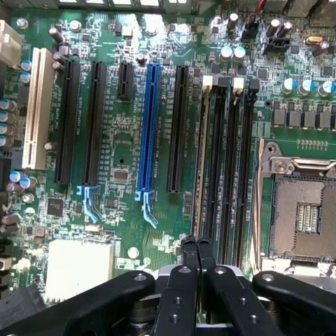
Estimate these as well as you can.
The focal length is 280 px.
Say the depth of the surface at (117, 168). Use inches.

8.0 inches.

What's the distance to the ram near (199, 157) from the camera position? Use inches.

7.8 inches.

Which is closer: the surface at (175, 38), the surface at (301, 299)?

The surface at (301, 299).

